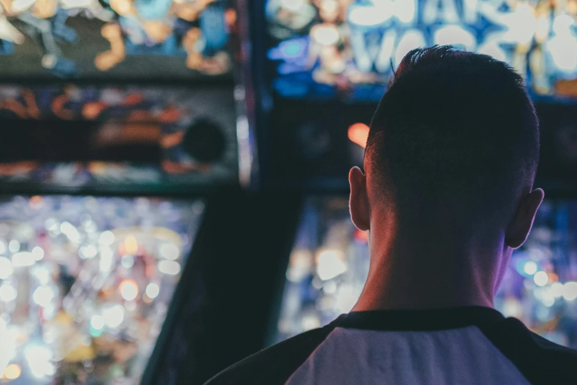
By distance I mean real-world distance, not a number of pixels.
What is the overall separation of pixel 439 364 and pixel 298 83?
4.86ft

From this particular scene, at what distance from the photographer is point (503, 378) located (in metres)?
0.85

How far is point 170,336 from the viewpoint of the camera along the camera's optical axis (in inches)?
80.4

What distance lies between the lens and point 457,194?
962mm

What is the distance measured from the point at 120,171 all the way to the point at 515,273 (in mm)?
1161

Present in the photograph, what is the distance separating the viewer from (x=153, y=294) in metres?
2.25

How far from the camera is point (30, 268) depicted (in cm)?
236

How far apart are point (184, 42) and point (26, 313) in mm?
853

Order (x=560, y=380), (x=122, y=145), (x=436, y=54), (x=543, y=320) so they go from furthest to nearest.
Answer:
1. (x=122, y=145)
2. (x=543, y=320)
3. (x=436, y=54)
4. (x=560, y=380)

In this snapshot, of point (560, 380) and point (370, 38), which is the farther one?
point (370, 38)

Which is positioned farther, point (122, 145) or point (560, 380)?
point (122, 145)

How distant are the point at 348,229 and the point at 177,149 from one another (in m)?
0.53

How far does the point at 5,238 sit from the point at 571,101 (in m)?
1.66

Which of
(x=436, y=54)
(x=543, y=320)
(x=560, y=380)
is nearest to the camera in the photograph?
(x=560, y=380)

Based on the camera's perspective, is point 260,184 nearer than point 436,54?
No

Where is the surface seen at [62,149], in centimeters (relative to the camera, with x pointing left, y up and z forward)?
(63, 12, 238)

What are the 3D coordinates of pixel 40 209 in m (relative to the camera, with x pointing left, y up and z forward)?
(0.71, -0.06, 2.47)

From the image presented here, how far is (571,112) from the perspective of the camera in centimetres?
211

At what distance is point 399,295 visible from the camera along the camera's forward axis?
3.06 feet

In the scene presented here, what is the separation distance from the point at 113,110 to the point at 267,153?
44 cm

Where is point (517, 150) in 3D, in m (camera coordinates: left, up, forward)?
(-0.30, 0.06, 1.00)

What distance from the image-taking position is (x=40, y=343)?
2170 millimetres

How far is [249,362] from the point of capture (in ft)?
3.18
